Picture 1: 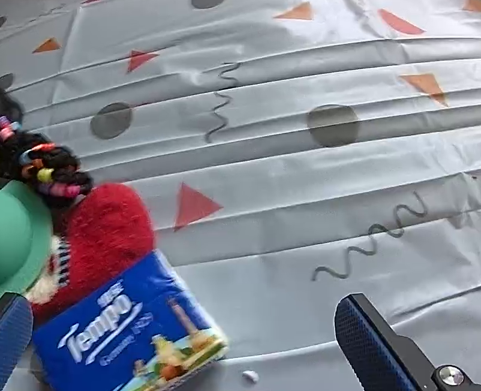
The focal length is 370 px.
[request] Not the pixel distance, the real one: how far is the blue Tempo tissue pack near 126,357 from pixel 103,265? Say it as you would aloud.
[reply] five centimetres
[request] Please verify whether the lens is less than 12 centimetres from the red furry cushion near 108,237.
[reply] no
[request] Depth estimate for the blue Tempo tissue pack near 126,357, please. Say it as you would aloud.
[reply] thirteen centimetres
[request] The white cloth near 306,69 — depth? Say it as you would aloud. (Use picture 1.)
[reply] twenty-three centimetres
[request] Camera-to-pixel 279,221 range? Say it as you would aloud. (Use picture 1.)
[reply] eighteen centimetres
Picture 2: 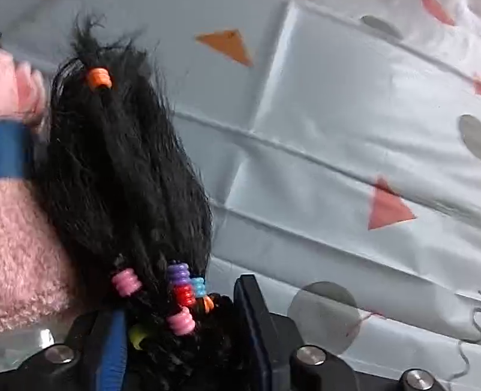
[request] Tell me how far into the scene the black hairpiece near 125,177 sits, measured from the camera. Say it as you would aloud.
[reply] nine centimetres
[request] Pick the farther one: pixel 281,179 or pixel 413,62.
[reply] pixel 413,62
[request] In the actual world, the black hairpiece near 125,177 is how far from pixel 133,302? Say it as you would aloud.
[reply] three centimetres
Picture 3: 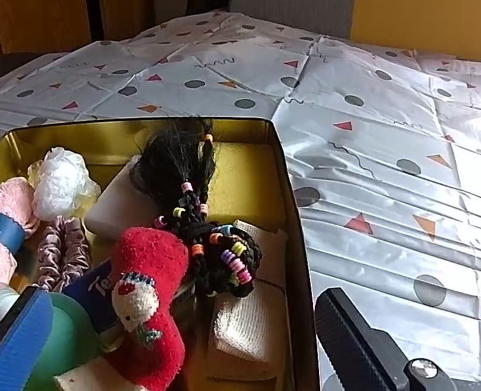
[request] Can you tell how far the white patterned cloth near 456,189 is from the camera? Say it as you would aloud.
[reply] thirty-six centimetres
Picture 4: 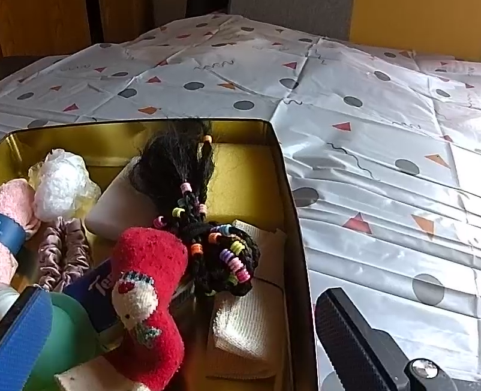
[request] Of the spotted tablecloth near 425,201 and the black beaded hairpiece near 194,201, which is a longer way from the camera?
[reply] the spotted tablecloth
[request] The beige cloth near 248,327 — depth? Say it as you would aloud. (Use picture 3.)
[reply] nineteen centimetres
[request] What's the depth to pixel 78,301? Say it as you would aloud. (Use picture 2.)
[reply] ten centimetres
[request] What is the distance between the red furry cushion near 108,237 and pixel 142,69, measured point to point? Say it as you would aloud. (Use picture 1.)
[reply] fourteen centimetres
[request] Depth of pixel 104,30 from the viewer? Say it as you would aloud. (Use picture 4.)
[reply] one hundred eighteen centimetres
